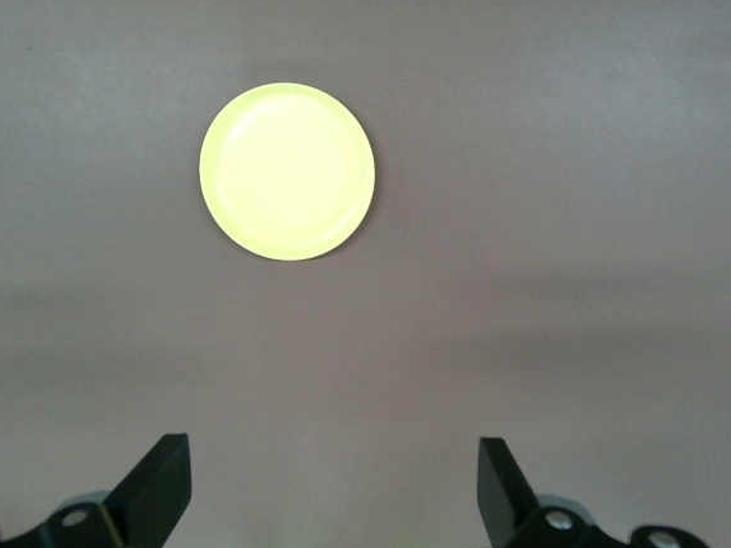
Query: Which would the camera see as farther away: the yellow plate near (288, 170) or the surface at (10, 527)?
Result: the surface at (10, 527)
Query: Let me know the depth of the surface at (629, 105).
Result: 0.524m
Query: Estimate how far from the lens the surface at (381, 176) is.
Result: 0.539m
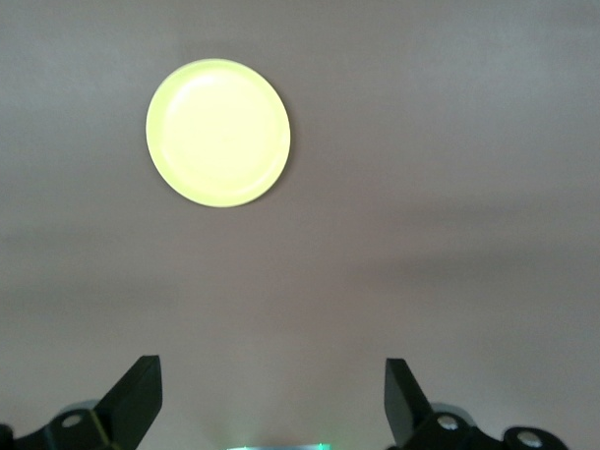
Query: Which would the camera see as farther away: the yellow plate near (218, 134) or the surface at (519, 380)?
Result: the surface at (519, 380)
Query: Let me know the depth of the surface at (344, 222).
Result: 0.544m
Query: Estimate how far from the lens the surface at (550, 366) is.
Result: 0.609m
